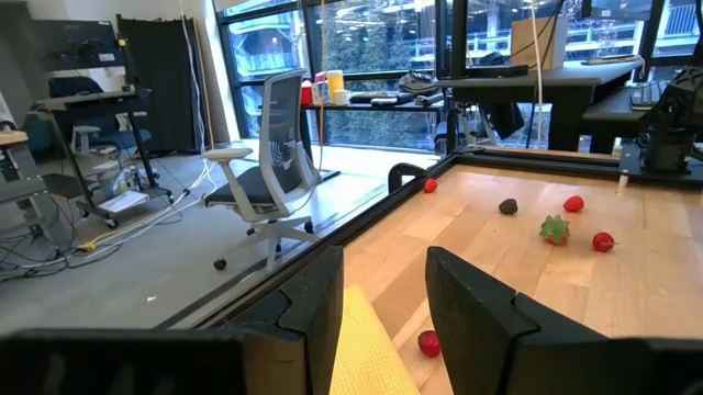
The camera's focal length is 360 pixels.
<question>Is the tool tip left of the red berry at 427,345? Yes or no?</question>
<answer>yes</answer>
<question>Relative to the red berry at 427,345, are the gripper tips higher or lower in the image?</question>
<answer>higher</answer>
